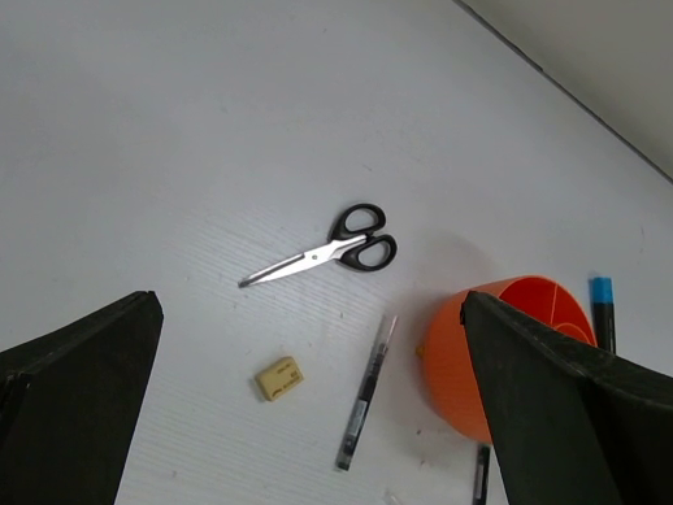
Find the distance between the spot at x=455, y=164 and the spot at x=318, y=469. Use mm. Around 342 millimetres.
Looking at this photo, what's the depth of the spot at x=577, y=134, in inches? Around 27.0 inches.
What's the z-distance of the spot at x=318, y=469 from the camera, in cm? Around 41.3 centimetres.
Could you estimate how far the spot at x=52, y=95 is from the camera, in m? Around 0.365 metres.
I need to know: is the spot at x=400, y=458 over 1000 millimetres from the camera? No.
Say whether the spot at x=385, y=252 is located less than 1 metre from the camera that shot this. Yes.
